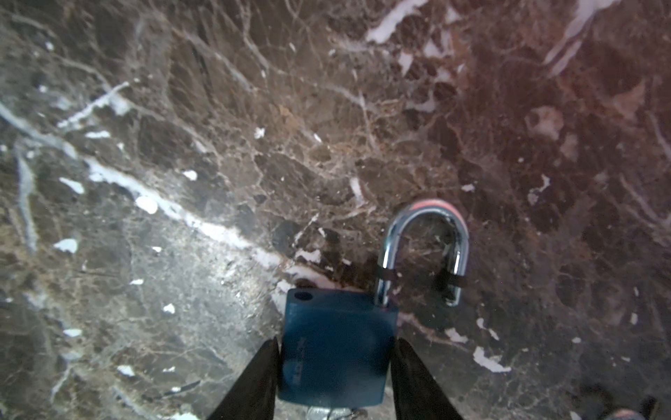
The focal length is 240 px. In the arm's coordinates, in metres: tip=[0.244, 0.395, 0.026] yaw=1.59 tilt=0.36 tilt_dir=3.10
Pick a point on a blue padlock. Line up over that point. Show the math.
Blue padlock: at (336, 324)
Spot straight below the gripper: (330, 352)
Error right in the picture ≈ 0.002 m
Error up in the picture ≈ 0.015 m
Picture right, in the arm's axes = (cos(yaw), sin(yaw)) = (cos(1.59), sin(1.59)) = (-0.019, 1.000)
Picture up, in the arm's axes = (-sin(yaw), cos(yaw)) = (-1.000, -0.019)
Move = error right · picture right + error up · picture up = 0.002 · (-0.019, 1.000) + 0.015 · (-1.000, -0.019) = (-0.015, 0.002) m
Target = tip + move = (0.244, 0.395) + (-0.015, 0.002) = (0.229, 0.397) m
Distance to move = √((-0.015)² + 0.002²) = 0.015 m
Lined up already (within 0.02 m)? 0.015 < 0.02, so yes
